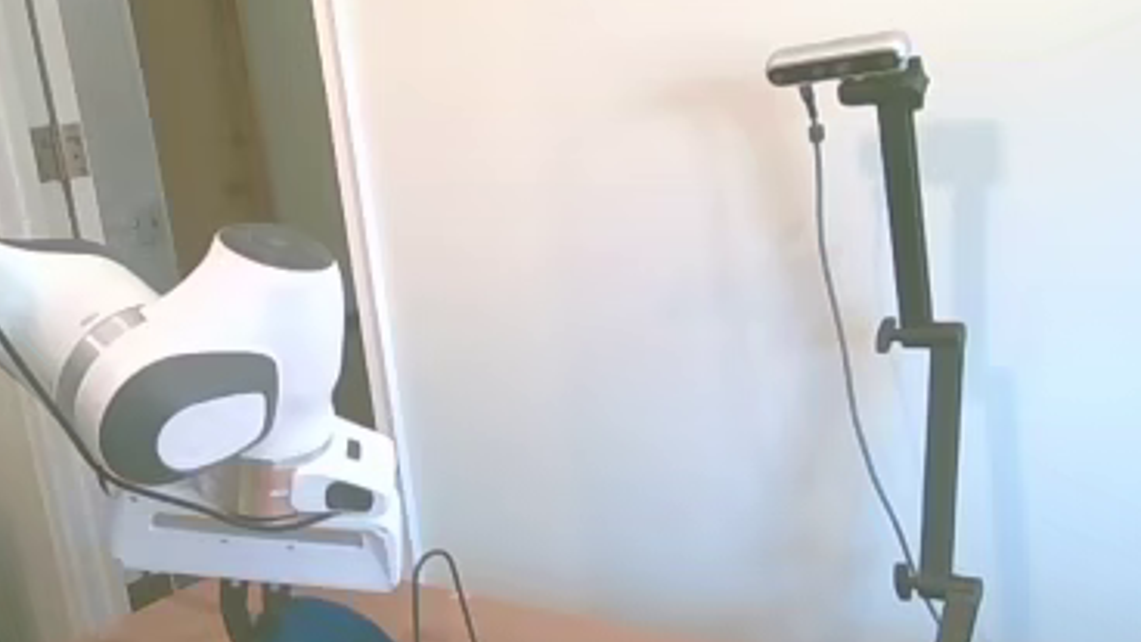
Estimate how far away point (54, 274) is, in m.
0.713
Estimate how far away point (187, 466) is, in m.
0.686
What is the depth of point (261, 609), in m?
0.865
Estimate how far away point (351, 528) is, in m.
0.820
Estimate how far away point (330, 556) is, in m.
0.830
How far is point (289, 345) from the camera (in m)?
0.712
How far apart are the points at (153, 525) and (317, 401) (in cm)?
15.5
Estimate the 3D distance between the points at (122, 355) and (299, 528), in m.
0.207
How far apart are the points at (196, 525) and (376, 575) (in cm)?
12.6
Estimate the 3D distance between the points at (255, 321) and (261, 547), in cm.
19.5
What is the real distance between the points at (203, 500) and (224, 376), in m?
0.153
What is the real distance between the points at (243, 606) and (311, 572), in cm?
6.4
